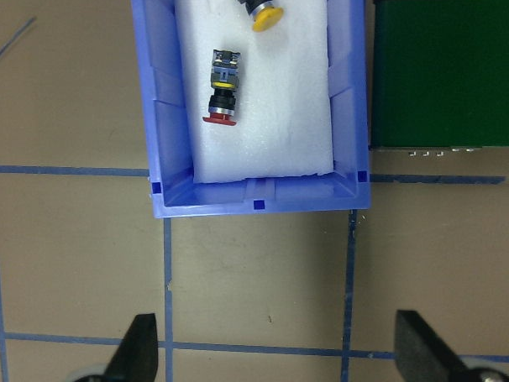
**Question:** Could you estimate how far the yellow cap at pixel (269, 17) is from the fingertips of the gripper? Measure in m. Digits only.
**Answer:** 0.347

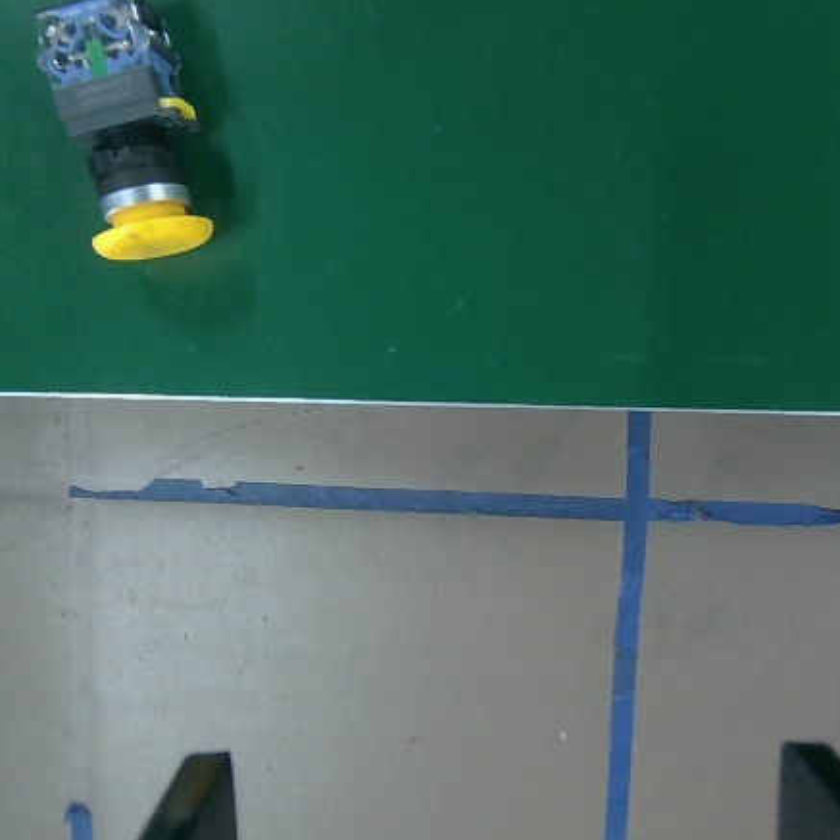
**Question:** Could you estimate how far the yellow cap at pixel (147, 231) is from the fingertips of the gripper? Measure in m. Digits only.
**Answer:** 0.208

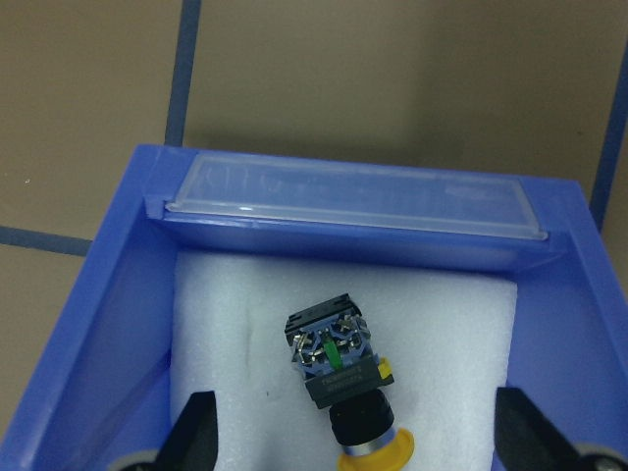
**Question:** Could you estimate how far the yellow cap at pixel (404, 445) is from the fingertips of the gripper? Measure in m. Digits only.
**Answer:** 0.071

